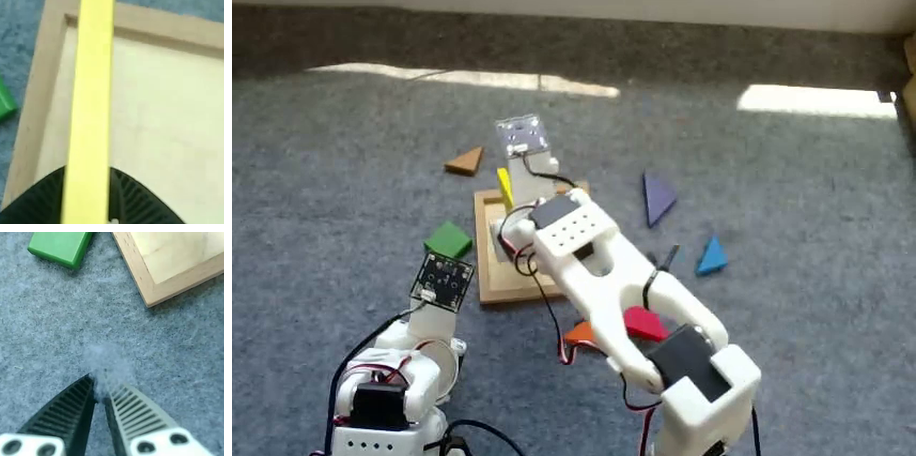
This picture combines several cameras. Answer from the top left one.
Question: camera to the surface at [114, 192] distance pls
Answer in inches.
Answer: 4.3 inches

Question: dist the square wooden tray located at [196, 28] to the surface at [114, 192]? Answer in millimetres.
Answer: 71 millimetres

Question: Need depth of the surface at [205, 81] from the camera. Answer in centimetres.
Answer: 13.4 centimetres

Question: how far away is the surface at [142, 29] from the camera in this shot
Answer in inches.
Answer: 5.1 inches

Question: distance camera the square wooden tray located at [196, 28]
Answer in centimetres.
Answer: 12.8 centimetres

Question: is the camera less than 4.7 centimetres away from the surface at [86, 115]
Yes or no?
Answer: no

